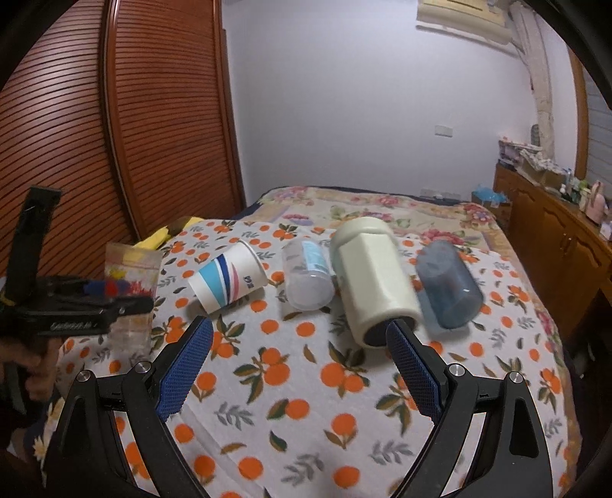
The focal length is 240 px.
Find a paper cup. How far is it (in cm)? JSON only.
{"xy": [234, 274], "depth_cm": 26.3}
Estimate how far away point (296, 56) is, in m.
1.545
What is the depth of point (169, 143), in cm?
79.2
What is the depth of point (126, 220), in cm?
68.9
